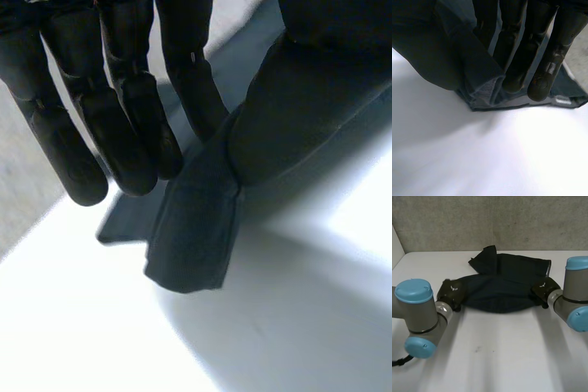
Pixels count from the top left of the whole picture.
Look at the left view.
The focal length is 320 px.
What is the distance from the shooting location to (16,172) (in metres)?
0.54

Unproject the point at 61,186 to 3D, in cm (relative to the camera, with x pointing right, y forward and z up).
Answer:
(-25.2, 58.4, 1.8)

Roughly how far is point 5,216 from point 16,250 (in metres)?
0.06

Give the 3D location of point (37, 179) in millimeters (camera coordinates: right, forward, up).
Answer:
(-287, 559, 30)

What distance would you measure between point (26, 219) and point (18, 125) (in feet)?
0.55

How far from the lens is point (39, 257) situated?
17.95 inches

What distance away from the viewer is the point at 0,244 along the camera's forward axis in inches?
21.43

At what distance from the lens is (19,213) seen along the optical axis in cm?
55.3

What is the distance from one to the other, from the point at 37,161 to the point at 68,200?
9.0 cm

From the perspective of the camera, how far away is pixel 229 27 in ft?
2.32

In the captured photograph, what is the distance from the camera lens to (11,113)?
1.710 feet

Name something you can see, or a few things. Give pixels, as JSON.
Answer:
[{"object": "table", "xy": [73, 326]}]

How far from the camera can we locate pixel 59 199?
1.906 ft

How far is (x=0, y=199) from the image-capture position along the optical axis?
0.53 metres
